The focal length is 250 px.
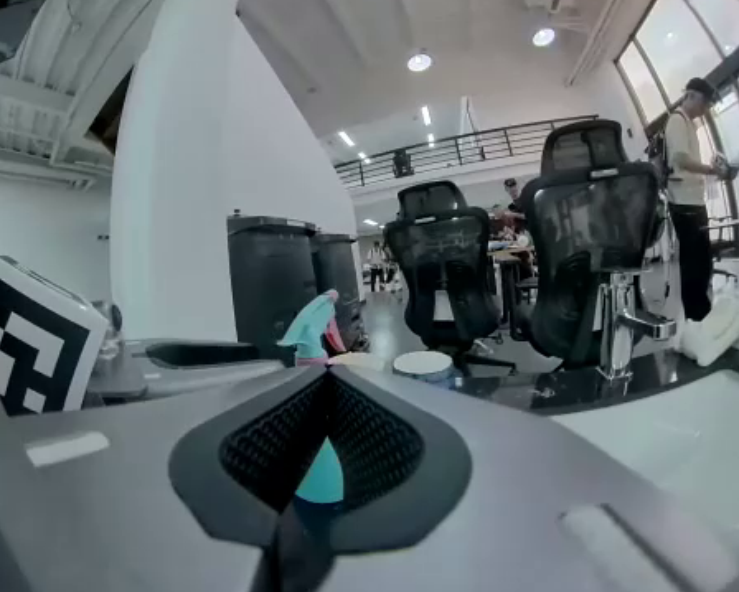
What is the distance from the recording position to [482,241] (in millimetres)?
1081

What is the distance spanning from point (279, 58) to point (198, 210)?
21.560 feet

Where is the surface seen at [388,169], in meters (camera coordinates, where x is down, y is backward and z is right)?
(-3.503, -6.373, 0.600)

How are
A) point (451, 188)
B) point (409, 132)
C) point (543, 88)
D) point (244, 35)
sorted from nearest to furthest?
point (451, 188), point (244, 35), point (543, 88), point (409, 132)

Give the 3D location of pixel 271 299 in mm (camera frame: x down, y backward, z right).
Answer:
(23, -1044, -427)

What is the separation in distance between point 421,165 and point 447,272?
593.5 cm

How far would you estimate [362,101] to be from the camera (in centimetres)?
558.0

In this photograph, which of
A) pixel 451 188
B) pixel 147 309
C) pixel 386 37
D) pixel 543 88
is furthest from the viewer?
pixel 543 88

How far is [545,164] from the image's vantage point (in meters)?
0.686

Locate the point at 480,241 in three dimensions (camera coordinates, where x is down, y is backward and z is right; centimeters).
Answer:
(-23.2, -108.3, 50.9)

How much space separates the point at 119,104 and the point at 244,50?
57.00 inches

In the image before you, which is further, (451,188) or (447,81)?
(447,81)

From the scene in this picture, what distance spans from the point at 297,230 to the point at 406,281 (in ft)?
2.135

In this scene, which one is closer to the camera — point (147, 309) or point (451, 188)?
point (147, 309)

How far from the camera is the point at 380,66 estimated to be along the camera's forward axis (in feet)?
14.933

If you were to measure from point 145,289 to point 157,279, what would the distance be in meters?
0.037

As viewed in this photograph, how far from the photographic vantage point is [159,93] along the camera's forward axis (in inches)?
14.72

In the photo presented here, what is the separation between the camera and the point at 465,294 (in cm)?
125.0

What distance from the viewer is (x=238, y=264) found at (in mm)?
950

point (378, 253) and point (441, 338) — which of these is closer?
point (441, 338)

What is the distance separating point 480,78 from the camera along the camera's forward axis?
15.128 feet

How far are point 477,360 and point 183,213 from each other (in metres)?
1.634

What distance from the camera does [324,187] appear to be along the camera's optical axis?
3270mm
